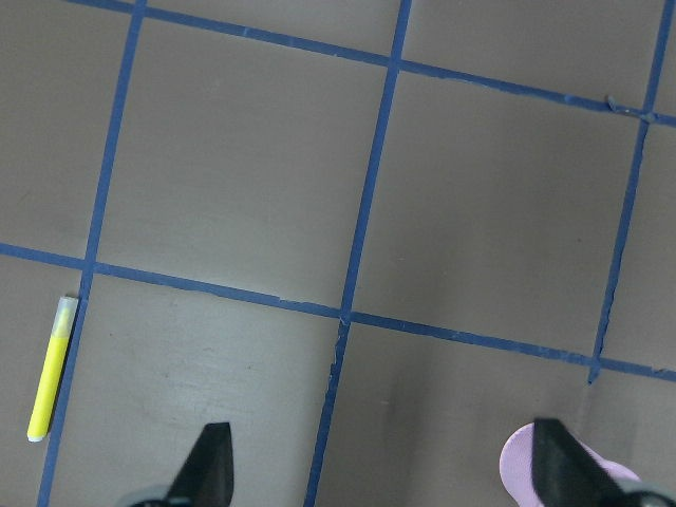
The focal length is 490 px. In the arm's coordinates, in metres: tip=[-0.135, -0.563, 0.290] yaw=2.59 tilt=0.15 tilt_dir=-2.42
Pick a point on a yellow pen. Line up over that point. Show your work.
Yellow pen: pixel (57, 348)
Where the gripper would land: (343, 326)
Gap right in the image ≈ -0.259 m
Gap up in the image ≈ -0.011 m
Image right, in the arm's axes = (cos(yaw), sin(yaw)) = (cos(2.59), sin(2.59)) = (-0.852, 0.524)
Image up, in the arm's axes = (-sin(yaw), cos(yaw)) = (-0.524, -0.852)
Move = gap right × image right + gap up × image up = -0.259 × (-0.852, 0.524) + (-0.011) × (-0.524, -0.852) = (0.226, -0.126) m
New position = tip + move = (-0.135, -0.563) + (0.226, -0.126) = (0.091, -0.689) m
Distance to move = √(0.226² + (-0.126)²) = 0.259 m
Lined up already (within 0.02 m)? 0.259 ≥ 0.02, so no
